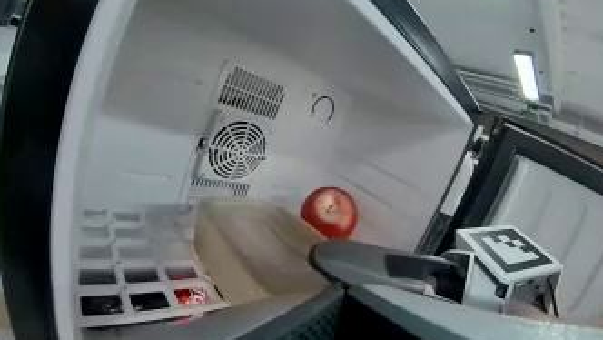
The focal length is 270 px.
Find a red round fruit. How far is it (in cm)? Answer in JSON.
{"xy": [331, 211], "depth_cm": 35.0}
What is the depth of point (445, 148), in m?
0.354
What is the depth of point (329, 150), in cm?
46.7
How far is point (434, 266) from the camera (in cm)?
17.6
